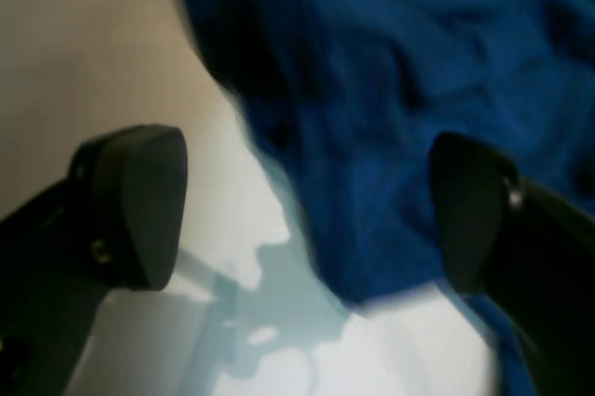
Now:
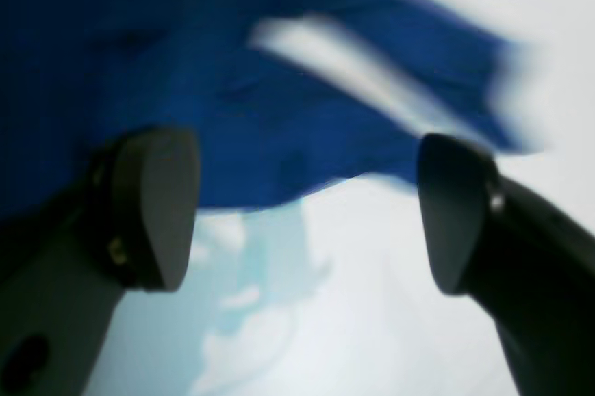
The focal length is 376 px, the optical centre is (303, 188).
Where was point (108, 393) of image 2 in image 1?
out of view
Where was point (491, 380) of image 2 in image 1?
out of view
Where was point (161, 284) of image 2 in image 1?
on the gripper
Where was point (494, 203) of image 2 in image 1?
on the gripper
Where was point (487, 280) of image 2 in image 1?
on the gripper
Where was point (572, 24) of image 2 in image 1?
out of view
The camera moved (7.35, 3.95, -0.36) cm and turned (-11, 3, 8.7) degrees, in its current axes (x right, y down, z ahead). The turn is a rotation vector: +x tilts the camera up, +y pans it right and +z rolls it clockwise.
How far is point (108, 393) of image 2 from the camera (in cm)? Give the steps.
Same point in image 1: out of view, so can't triangulate
Depth: about 22.3 cm
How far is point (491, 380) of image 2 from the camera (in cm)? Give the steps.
Same point in image 1: out of view, so can't triangulate
Depth: about 25.8 cm
